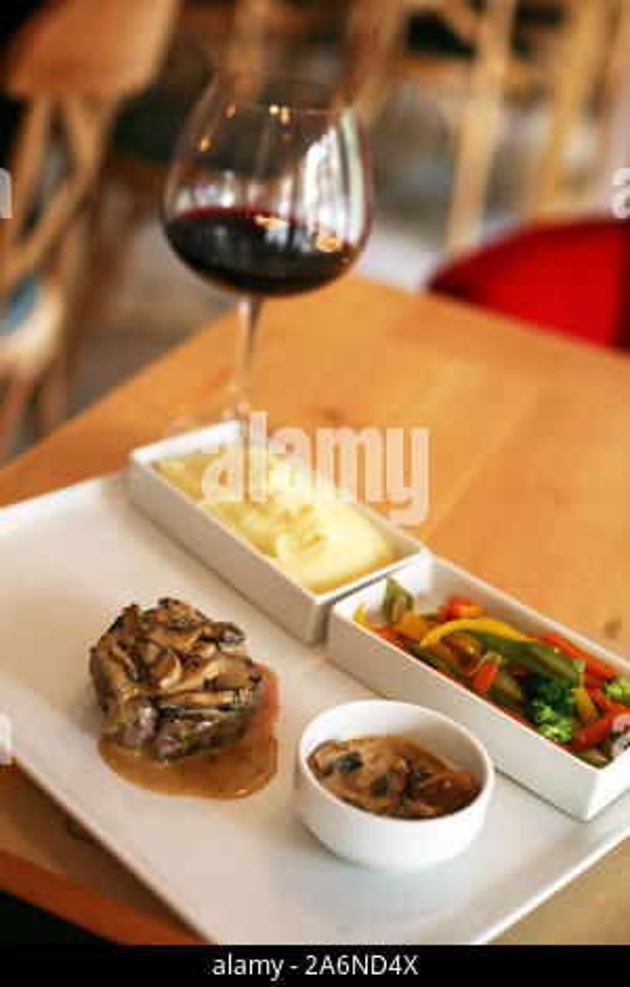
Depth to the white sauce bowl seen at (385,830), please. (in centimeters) 70.4 centimeters
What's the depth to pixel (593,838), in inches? 29.9 inches
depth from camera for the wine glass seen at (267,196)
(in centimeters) 95.9 centimeters
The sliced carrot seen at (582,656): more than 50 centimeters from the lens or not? yes
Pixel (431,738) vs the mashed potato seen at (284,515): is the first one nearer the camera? yes
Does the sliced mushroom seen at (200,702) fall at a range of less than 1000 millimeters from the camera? yes
